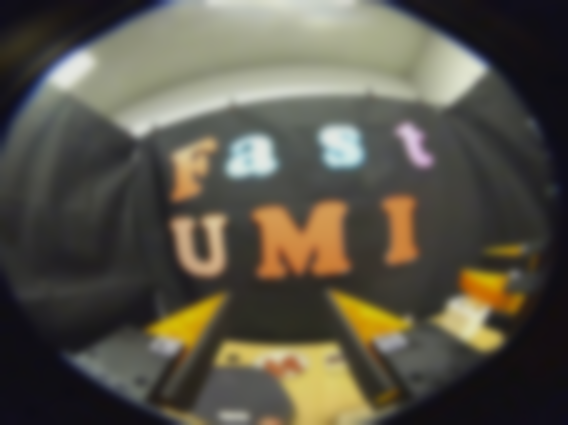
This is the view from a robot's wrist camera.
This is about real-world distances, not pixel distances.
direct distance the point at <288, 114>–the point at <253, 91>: 0.496 m.
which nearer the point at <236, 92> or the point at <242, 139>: The point at <242, 139>.
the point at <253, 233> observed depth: 0.725 m.
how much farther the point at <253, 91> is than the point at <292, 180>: 0.296 m.
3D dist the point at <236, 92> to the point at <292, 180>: 0.925 m.
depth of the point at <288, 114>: 0.817 m.
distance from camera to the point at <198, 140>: 0.867 m.
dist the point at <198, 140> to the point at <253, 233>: 0.644 m.
